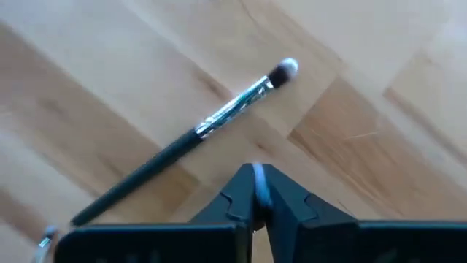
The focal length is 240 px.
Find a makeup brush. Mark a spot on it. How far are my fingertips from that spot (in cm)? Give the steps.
Where the fingertips would meet: at (260, 173), depth ≈ 10.9 cm
Makeup brush: at (282, 73), depth ≈ 11.7 cm
Forward = object depth − fingertip depth = 11.7 − 10.9 = 0.8 cm
Right of the fingertips ≈ 1.2 cm
Down from the fingertips ≈ -4.8 cm
Distance = √(forward² + right² + down²) = √(0.8² + 1.2² + (-4.8)²) = 5.0 cm
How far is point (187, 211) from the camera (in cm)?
12.7
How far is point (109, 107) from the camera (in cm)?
12.3
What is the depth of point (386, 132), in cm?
11.9
